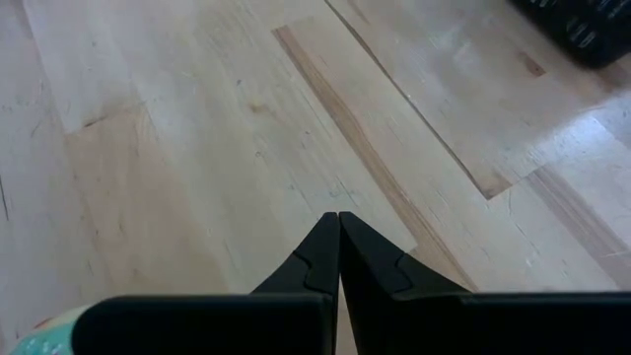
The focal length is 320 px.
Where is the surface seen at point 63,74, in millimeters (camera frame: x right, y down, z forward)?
(-149, -60, 188)

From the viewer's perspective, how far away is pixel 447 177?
0.544 ft

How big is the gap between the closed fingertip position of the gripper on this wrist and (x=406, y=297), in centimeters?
5.3

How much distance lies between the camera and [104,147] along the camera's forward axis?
170 mm

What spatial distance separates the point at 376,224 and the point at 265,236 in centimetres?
5.4

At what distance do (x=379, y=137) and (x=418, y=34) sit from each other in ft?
0.269

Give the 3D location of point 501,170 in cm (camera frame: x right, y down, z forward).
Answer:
(9.9, -0.3, 16.8)

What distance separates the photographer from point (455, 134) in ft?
0.576

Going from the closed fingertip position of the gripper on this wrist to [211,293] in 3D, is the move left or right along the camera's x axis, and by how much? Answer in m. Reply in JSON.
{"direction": "left", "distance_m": 0.057}

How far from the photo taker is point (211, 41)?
0.653 feet

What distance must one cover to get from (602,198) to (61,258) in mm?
267

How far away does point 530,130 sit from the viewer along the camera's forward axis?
6.97 inches

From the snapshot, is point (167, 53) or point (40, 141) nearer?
point (40, 141)

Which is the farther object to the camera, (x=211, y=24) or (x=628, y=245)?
(x=211, y=24)

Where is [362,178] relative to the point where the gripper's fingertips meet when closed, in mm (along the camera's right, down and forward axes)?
(14, -17, 56)

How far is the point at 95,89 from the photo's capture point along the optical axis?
184mm

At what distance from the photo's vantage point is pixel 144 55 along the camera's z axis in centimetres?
19.4

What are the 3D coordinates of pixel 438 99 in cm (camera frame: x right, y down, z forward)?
(7.2, -4.4, 18.5)

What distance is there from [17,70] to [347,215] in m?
0.219

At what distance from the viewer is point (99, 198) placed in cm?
15.9

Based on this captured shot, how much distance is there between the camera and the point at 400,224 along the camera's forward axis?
0.513ft

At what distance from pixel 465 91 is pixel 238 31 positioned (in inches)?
5.70

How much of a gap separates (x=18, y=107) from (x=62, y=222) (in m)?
0.079

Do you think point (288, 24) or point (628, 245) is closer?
point (628, 245)

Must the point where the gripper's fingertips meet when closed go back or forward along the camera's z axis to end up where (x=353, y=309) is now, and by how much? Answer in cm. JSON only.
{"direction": "back", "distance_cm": 2.3}
